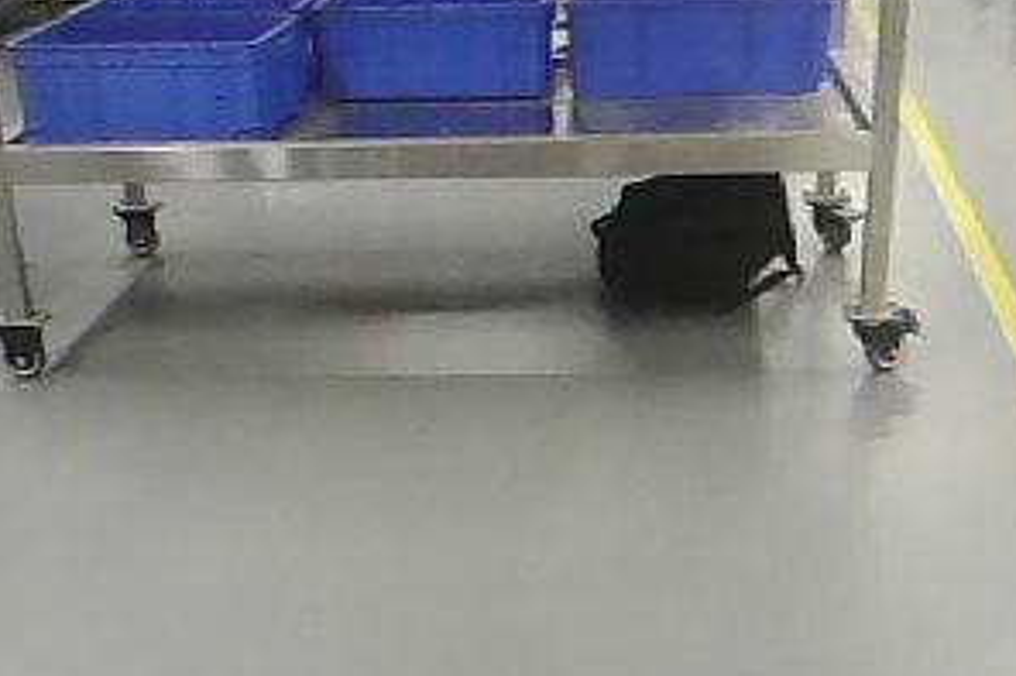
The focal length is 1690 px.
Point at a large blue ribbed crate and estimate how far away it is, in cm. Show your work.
Pixel: (653, 32)
Edge pixels: (571, 34), (828, 34)
Size in pixels = 828 - 571 = 257 px
True size ≈ 43.1 cm
Depth = focal length · true size / size in pixels = 1690 · 43.1 / 257 = 283.4 cm
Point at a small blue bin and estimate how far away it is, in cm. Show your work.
Pixel: (389, 36)
Edge pixels: (317, 39), (550, 39)
Size in pixels = 550 - 317 = 233 px
True size ≈ 40.5 cm
Depth = focal length · true size / size in pixels = 1690 · 40.5 / 233 = 293.8 cm
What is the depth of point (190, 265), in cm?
328.5
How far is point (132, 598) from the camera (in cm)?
206.5
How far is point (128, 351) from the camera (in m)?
2.863
